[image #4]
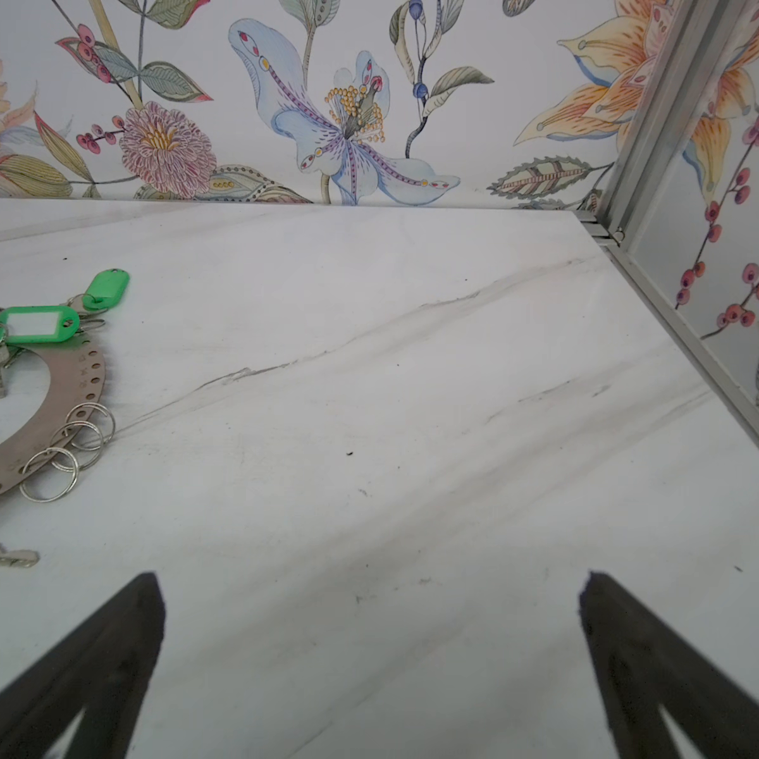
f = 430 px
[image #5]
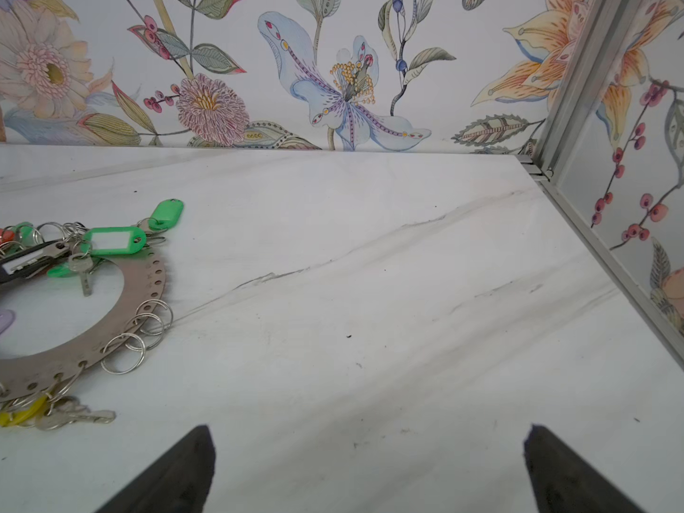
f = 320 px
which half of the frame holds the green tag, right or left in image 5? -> left
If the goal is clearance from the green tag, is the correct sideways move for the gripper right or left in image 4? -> right
